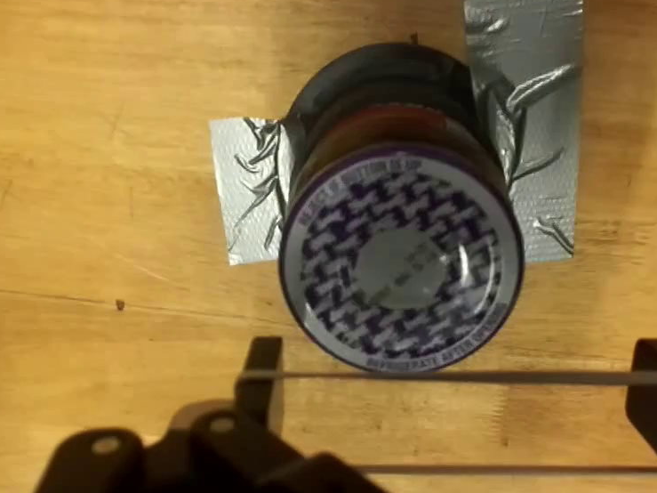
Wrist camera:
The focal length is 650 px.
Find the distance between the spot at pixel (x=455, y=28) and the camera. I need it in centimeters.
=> Close to 28.4 cm.
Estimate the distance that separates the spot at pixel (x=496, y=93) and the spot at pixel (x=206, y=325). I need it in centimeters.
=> Best guess: 18.3 cm.
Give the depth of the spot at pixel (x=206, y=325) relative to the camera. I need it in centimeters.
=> Looks like 34.1 cm.
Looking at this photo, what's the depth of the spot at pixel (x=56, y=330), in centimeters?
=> It's about 34.9 cm away.
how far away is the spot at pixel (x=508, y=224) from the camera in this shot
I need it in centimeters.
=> Maybe 16.9 cm.
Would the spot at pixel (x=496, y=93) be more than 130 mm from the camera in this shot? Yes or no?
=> Yes.
